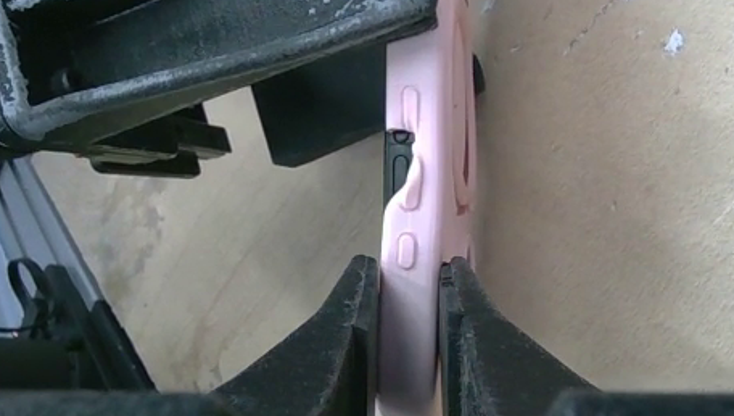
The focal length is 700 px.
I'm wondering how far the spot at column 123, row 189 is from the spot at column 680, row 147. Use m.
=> 0.342 m
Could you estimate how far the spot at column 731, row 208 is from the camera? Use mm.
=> 161 mm
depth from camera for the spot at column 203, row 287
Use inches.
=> 13.4 in
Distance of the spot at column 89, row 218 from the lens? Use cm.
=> 46.3 cm
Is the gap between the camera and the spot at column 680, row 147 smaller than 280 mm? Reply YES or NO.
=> YES
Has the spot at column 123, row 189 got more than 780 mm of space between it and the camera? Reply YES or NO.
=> NO
